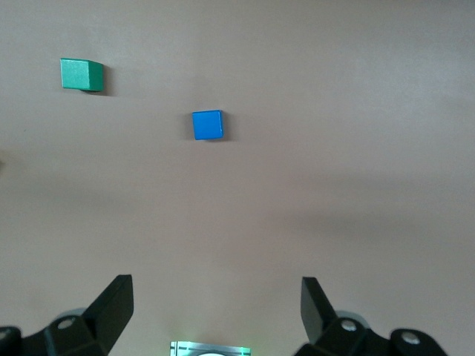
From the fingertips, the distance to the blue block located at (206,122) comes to 0.378 m.
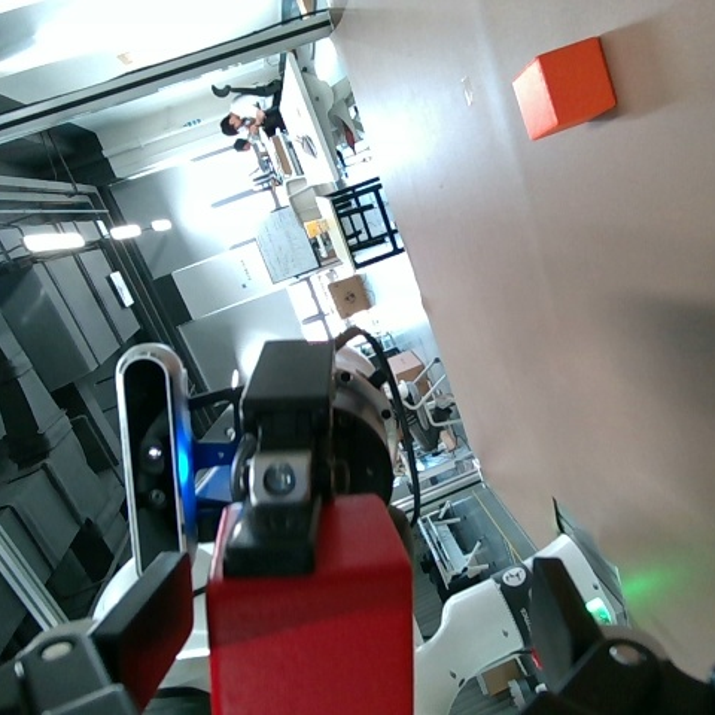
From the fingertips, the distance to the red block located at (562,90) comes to 0.365 m.
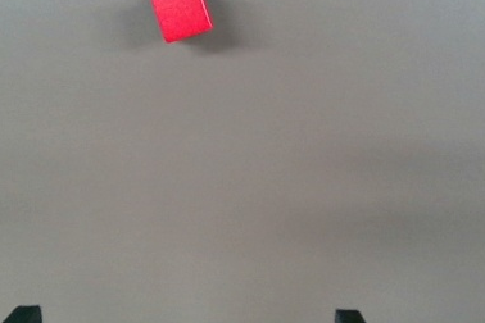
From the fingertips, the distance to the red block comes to 0.376 m.
